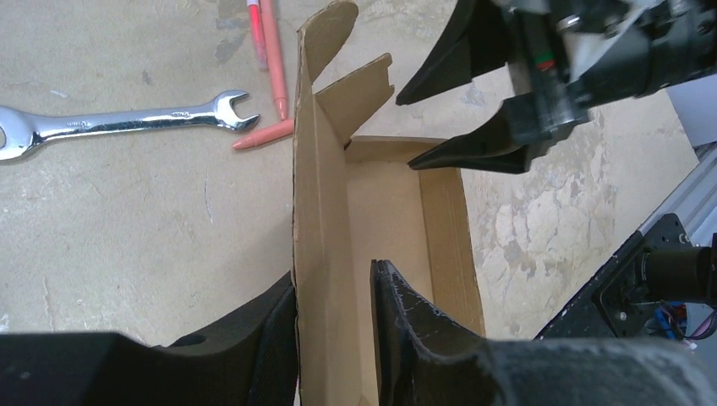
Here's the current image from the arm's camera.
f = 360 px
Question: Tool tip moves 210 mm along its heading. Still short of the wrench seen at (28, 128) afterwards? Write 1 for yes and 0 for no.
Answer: 0

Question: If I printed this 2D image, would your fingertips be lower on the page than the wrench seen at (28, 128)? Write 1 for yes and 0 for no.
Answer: 1

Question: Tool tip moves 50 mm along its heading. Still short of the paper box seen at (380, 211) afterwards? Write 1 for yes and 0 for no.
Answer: 1

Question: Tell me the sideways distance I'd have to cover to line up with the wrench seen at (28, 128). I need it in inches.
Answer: left: 8 in

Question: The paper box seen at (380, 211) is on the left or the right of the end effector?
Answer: right

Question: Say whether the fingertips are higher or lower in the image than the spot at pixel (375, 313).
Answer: higher

